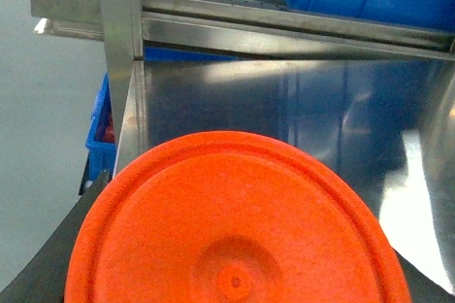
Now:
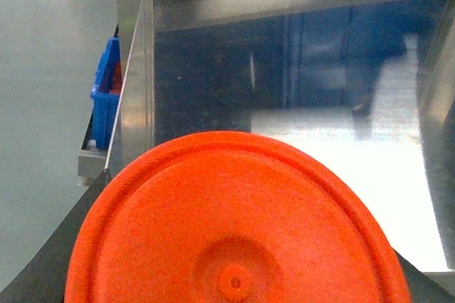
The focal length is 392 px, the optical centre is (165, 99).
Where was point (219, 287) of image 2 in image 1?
moved
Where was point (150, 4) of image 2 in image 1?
[139, 84]
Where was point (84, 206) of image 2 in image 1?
on the gripper
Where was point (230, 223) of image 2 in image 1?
moved
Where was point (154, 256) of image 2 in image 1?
moved
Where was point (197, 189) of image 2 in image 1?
moved
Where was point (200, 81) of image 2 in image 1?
hidden
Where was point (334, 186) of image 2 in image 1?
on the gripper
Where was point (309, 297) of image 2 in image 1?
on the gripper
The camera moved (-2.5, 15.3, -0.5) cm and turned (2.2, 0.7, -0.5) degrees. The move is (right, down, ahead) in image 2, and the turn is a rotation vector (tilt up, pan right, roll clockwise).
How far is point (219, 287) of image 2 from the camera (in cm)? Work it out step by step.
In image 1: it moved, so can't triangulate
Depth ≈ 6.2 cm
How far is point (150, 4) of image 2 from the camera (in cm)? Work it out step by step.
In image 1: (139, 84)
Lens distortion: small
With the camera's turn undone = (139, 84) rotated by (-2.2, -0.7, 0.5) degrees = (134, 99)
Disparity in y = 99 - 4 = 95 px
Pixels from centre = 99 - 99 = 0 px
Depth = (focal length * move down - pixels from centre * move ahead) / disparity = (392 * 15.3 - 0 * (-0.5)) / 95 = (5997.6 - 0) / 95 = 5997.6 / 95 = 63.1 cm
